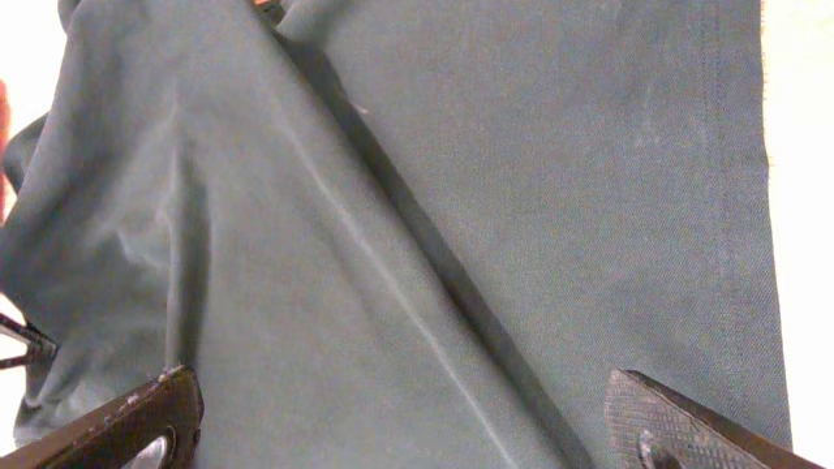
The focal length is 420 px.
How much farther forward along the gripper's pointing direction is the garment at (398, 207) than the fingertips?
Roughly 140mm

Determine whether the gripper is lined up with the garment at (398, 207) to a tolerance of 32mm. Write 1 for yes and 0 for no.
1

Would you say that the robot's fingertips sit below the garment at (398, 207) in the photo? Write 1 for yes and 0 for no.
1

